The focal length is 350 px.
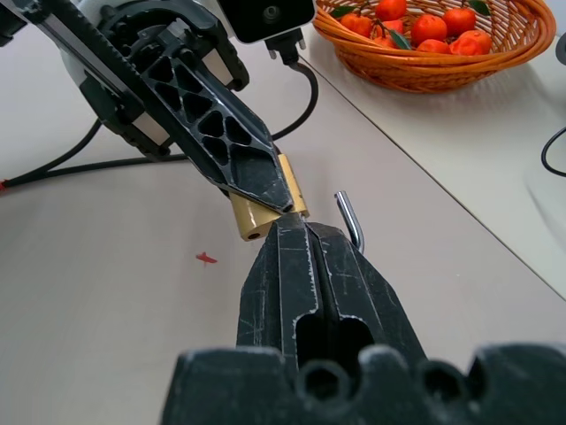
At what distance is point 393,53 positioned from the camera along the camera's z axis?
0.32 metres

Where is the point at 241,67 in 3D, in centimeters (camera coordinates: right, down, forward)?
(-1.7, -6.4, 15.7)

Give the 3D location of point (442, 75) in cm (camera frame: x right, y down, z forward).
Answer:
(15.8, -13.1, 33.8)

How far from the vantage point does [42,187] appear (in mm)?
278

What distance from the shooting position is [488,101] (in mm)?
393

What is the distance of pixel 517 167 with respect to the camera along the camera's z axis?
333 millimetres

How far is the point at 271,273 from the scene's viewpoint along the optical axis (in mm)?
70

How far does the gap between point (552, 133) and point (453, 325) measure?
268 millimetres

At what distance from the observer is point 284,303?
6.3 cm

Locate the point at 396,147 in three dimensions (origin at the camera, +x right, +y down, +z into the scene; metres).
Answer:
(0.114, -0.062, 0.341)

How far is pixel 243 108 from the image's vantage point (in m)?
0.12

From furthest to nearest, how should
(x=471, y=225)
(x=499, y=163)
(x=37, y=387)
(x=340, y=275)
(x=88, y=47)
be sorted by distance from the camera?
(x=499, y=163) → (x=471, y=225) → (x=37, y=387) → (x=88, y=47) → (x=340, y=275)

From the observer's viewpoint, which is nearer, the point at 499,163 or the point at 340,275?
the point at 340,275

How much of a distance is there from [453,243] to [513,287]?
5.1cm

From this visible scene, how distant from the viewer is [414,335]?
0.06m

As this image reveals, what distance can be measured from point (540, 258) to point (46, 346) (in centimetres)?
35.4

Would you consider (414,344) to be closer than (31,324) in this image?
Yes

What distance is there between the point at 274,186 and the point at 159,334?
153mm

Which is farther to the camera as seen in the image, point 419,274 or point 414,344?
point 419,274

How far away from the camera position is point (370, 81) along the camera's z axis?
0.40 meters

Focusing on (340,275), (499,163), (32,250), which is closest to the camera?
(340,275)

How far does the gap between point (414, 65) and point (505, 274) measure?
0.20m
